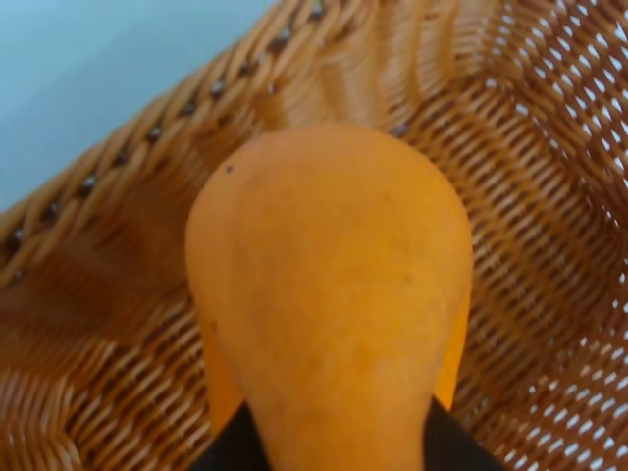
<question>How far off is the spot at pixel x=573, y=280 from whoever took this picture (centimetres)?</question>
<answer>The depth is 25.6 cm.</answer>
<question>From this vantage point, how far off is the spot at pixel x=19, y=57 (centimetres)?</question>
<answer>24.4 cm or so.</answer>
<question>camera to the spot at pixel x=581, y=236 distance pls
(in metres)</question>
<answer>Maybe 0.258 m.</answer>
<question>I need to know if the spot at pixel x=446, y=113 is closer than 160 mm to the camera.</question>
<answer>nope</answer>
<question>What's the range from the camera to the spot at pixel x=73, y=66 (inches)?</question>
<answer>The spot at pixel x=73, y=66 sits about 9.7 in away.</answer>
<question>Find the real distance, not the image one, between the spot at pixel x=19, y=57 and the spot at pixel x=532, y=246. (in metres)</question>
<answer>0.227 m</answer>
